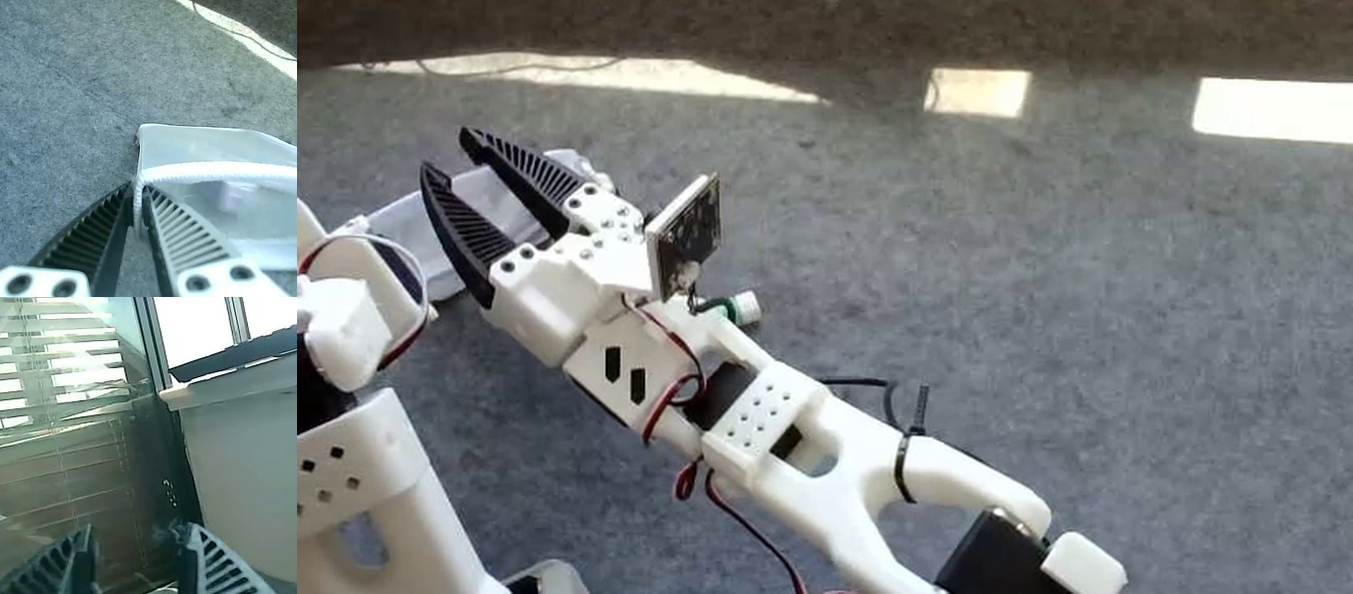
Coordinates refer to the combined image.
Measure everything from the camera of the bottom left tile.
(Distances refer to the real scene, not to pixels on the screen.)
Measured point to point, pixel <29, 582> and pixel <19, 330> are 22.6 in apart.
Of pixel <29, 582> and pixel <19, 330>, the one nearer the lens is pixel <29, 582>.
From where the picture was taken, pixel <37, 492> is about 24.0 in away.
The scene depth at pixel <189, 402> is 24.7 in.
